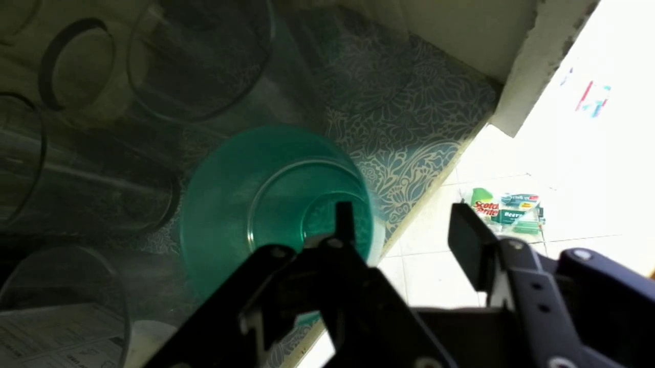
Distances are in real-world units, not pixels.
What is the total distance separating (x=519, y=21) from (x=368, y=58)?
0.120 meters

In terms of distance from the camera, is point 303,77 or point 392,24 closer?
point 303,77

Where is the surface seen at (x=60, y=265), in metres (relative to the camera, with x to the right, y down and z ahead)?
(-0.139, 0.041, 0.193)

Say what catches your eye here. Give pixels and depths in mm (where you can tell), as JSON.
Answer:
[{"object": "patterned shelf", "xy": [409, 138], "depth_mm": 290}, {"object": "cup", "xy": [276, 200]}]

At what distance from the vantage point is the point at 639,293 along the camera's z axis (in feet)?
0.325

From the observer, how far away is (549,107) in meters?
0.613

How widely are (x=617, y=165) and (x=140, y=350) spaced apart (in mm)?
663

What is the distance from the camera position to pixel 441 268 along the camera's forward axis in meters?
0.609

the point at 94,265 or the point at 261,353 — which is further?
the point at 94,265

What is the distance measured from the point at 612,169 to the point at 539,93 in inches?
18.70

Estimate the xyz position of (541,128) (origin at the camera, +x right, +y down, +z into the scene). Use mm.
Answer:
(342, -93, 610)

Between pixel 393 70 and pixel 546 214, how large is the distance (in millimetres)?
424

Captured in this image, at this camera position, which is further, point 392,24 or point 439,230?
point 439,230

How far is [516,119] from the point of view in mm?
261

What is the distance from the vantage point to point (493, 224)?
59.3 cm

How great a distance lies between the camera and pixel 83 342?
10.33 inches

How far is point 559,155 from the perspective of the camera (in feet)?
1.949

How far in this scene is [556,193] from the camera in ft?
1.916
